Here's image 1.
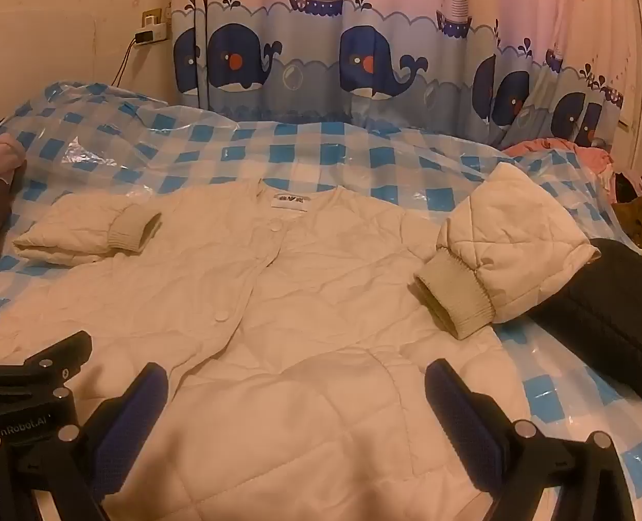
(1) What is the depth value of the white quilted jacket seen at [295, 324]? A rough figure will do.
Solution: 12 in or so.
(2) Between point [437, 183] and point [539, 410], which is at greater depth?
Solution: Point [437, 183], it's more distant.
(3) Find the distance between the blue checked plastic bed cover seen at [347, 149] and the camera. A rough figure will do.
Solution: It's about 27 in away.
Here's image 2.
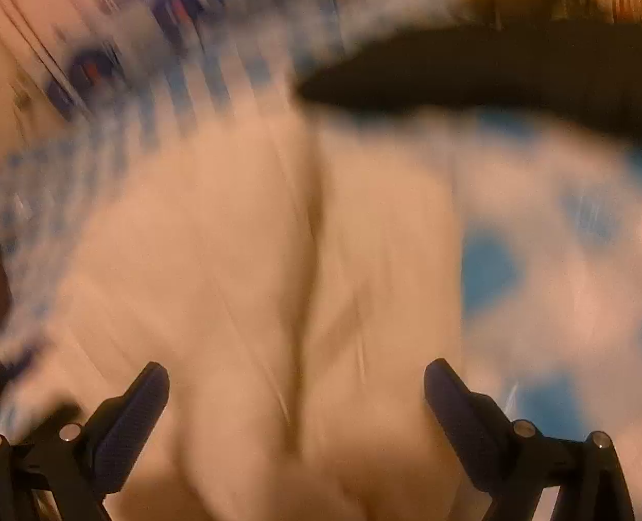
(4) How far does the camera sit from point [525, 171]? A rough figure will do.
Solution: It's about 9 in away.
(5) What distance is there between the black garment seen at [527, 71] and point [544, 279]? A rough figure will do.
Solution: My estimate is 9 in.
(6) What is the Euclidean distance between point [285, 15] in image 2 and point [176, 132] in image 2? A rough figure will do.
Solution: Around 22 in, point to point.
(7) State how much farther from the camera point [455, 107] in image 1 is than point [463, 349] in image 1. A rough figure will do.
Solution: by 22 in
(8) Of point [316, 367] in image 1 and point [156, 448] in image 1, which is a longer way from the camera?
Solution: Point [316, 367] in image 1, it's more distant.
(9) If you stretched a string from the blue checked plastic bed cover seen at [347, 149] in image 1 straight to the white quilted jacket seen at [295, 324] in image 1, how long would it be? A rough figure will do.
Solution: 19 in or so.
